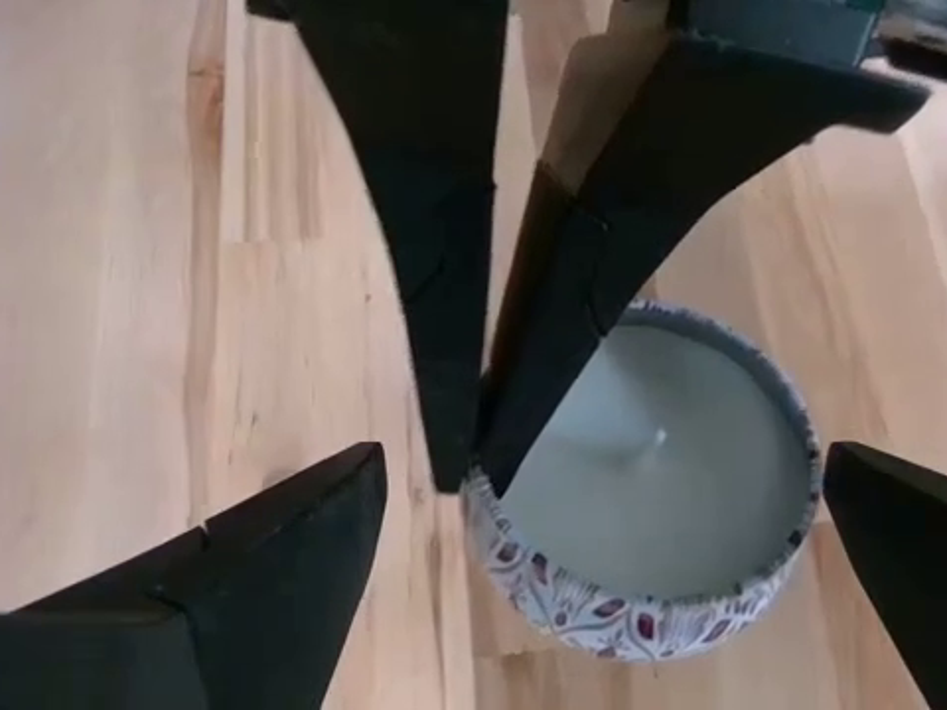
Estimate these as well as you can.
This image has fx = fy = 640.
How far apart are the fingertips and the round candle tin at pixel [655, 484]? approx. 0.8 centimeters
